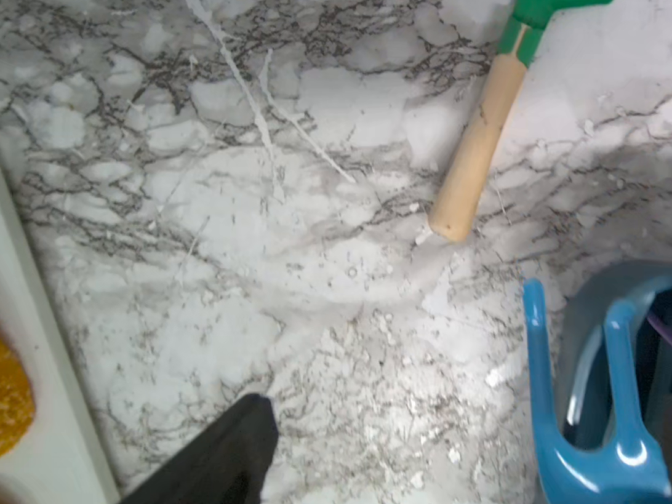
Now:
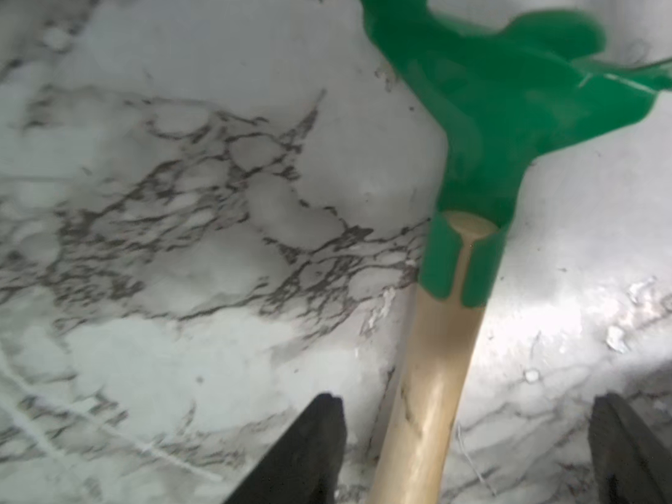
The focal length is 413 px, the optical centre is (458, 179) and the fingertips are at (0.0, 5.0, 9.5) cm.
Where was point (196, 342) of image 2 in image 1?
[367, 88]
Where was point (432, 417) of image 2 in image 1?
[495, 115]
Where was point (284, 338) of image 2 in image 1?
[413, 94]
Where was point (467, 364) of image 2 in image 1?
[511, 106]
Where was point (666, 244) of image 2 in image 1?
[617, 75]
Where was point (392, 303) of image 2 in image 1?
[473, 83]
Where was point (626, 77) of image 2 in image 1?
out of view
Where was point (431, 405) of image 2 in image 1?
[495, 109]
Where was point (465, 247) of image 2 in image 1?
[522, 29]
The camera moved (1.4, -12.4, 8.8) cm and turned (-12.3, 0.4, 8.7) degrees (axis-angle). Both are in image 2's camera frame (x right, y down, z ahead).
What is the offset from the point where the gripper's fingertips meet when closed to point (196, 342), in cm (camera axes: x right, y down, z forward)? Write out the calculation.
Same point in image 1: (367, 88)
Lens distortion: small
With the camera's turn undone = (367, 88) rotated by (12.3, -0.4, -8.7) degrees = (337, 6)
Disparity in y = 6 - 342 = -336 px
Pixels from centre = 6 - 179 = -173 px
Depth = (focal length * move down - pixels from centre * move ahead) / disparity = (413 * (-12.4) - (-173) * 8.8) / (-336) = (-5121.2 - (-1522.4)) / (-336) = -3598.8 / (-336) = 10.7 cm
Right of the camera ~ -6.8 cm
Down from the camera ~ 4.0 cm
Offset = (right, down, depth) - fingertips = (-6.8, 4.0, 10.7) - (0.0, 5.0, 9.5) = (-6.8, -1.0, 1.2) cm
Between the fingers? no
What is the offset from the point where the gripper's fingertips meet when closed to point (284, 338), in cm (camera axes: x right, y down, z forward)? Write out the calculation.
Same point in image 1: (413, 94)
Lens distortion: small
With the camera's turn undone = (413, 94) rotated by (12.3, -0.4, -8.7) degrees = (387, 5)
Disparity in y = 5 - 338 = -333 px
Pixels from centre = 5 - 179 = -174 px
Depth = (focal length * move down - pixels from centre * move ahead) / disparity = (413 * (-12.4) - (-174) * 8.8) / (-333) = (-5121.2 - (-1531.2)) / (-333) = -3590 / (-333) = 10.8 cm
Right of the camera ~ -4.6 cm
Down from the camera ~ 3.9 cm
Offset = (right, down, depth) - fingertips = (-4.6, 3.9, 10.8) - (0.0, 5.0, 9.5) = (-4.6, -1.1, 1.3) cm
Between the fingers? no
